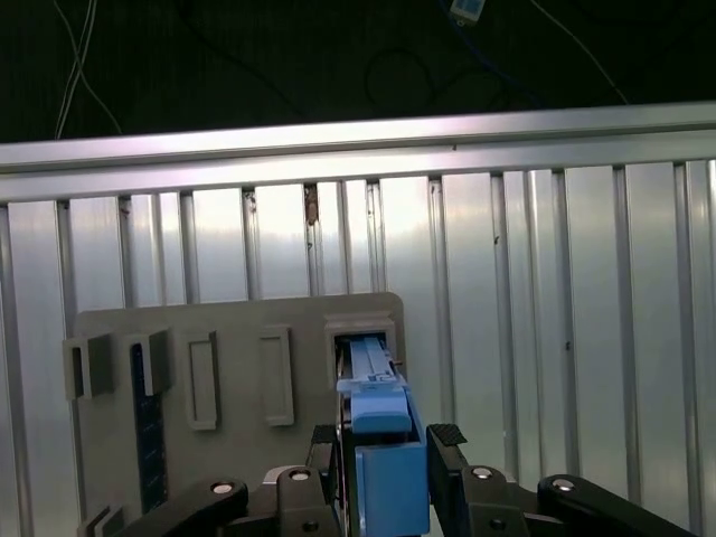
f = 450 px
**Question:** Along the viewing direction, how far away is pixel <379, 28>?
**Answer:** 1103 mm.

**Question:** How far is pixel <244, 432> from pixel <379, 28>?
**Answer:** 1099 mm.

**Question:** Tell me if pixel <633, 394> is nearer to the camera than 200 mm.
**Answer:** No.

